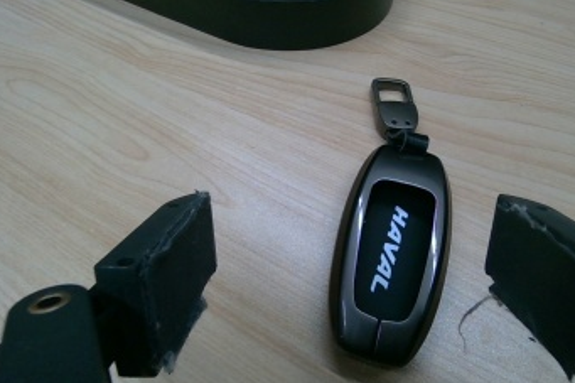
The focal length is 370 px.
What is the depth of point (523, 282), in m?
0.08
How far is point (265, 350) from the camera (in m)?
0.12
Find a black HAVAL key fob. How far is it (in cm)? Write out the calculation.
Position in the image: (393, 233)
Edge pixels: (344, 212), (450, 234)
Size in pixels = √((450 − 344)² + (234 − 212)²) = 108 px
Real size ≈ 4.0 cm
Distance = focal length × real size / size in pixels = 370 × 4.0 / 108 = 13.7 cm
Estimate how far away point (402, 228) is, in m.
0.14
